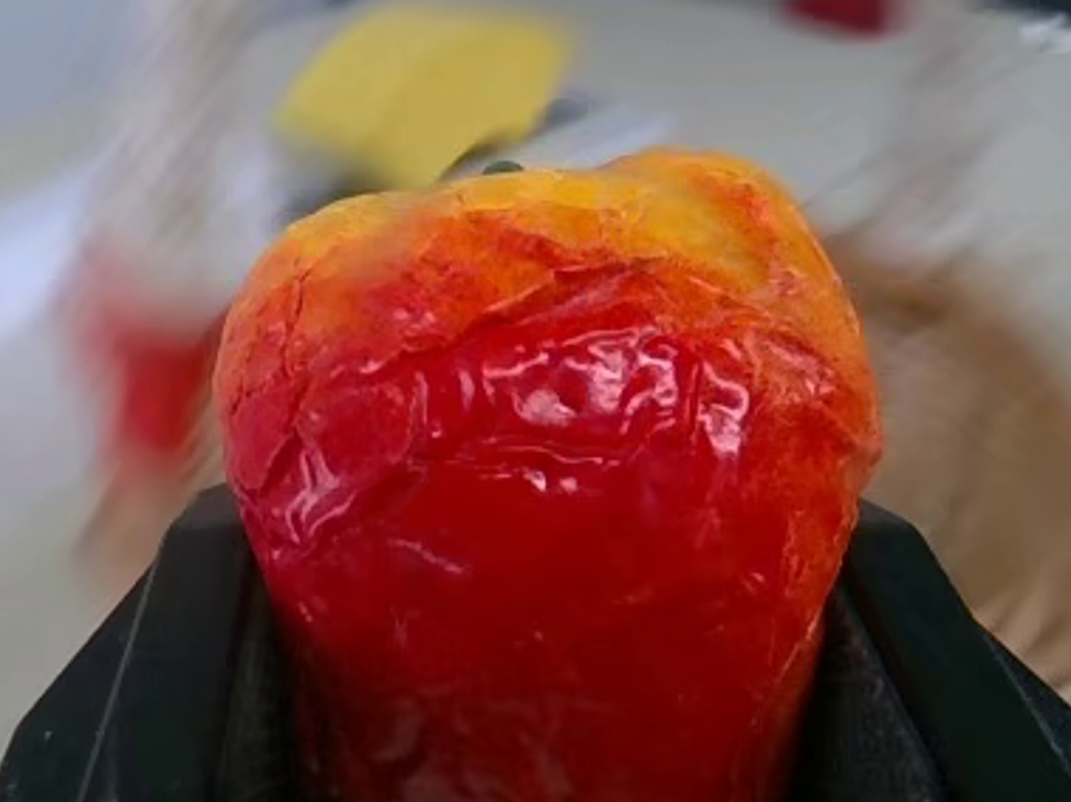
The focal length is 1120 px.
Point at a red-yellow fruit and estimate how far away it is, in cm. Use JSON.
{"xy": [552, 588], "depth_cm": 6.4}
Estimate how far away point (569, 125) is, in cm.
51.1
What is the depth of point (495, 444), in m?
0.064
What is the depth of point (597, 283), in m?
0.068
